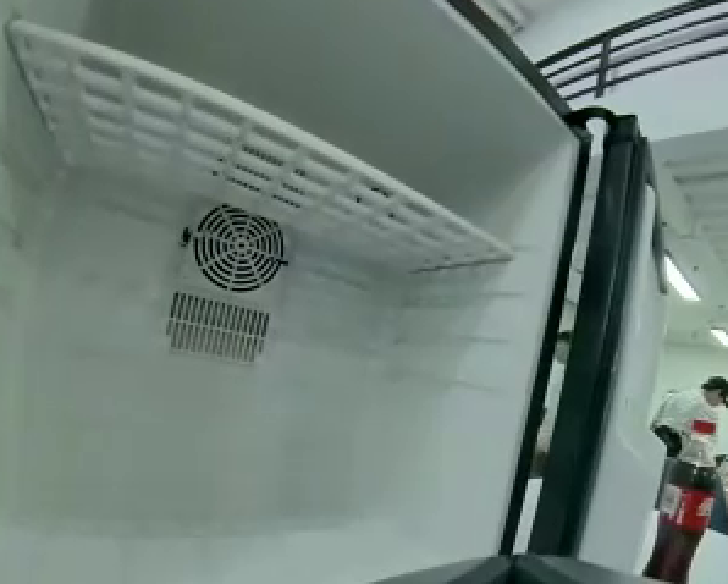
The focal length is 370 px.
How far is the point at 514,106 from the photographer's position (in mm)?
276

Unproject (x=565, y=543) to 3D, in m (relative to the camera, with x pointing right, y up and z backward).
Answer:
(0.136, -0.184, -0.199)

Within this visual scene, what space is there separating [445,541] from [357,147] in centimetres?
36.4

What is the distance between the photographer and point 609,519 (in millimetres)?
221

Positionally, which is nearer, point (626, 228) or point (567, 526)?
point (567, 526)

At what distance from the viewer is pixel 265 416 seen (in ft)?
1.21

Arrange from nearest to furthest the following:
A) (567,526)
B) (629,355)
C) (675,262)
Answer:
1. (567,526)
2. (629,355)
3. (675,262)

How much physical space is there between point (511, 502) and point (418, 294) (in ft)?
0.77

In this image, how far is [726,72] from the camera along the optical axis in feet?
4.04

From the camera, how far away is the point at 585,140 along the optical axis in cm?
28.9

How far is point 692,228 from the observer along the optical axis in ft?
7.39

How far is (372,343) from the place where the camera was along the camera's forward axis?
424mm

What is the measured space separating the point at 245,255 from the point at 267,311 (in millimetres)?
56

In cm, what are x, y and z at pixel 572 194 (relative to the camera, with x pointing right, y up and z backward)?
(16.6, 9.1, -28.0)

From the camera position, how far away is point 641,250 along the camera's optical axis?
0.808 feet

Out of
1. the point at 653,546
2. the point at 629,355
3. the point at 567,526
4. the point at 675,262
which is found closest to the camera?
the point at 567,526

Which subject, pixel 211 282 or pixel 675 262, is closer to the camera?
pixel 211 282

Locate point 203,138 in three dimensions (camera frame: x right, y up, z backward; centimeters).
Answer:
(-10.4, 9.7, -24.5)

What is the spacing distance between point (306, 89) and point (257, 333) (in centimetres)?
21.5

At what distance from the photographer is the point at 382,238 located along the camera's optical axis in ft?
1.14

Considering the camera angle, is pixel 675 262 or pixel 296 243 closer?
pixel 296 243

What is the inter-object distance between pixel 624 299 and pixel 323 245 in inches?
11.38

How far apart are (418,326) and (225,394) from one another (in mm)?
198
